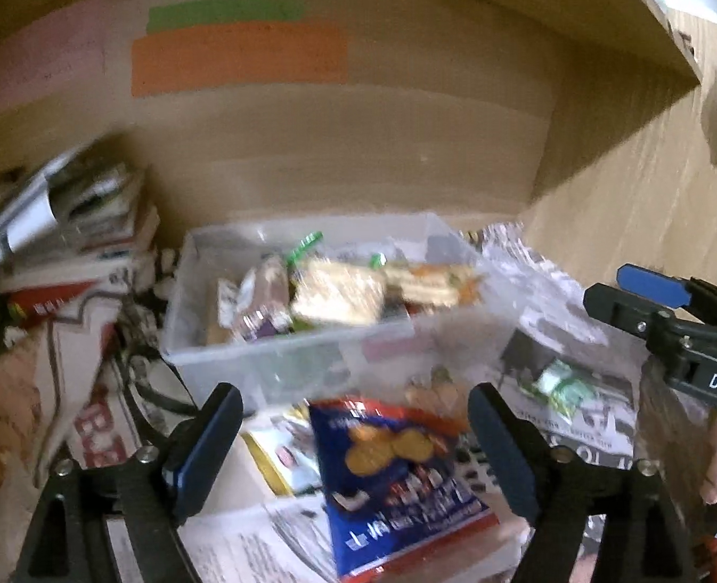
Given 20 cm, is the blue biscuit bag near column 399, row 488 nearer the camera than that? Answer: yes
delta depth point column 459, row 150 vs point column 440, row 270? Answer: 13.4 cm
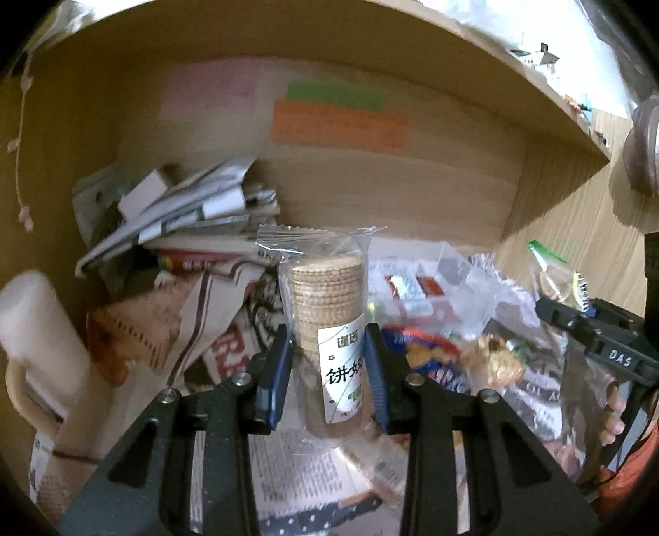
Given 20 cm, is point column 303, row 348 nearer the camera than that? Answer: yes
delta depth point column 329, row 172 vs point column 326, row 53? Answer: 11.7 cm
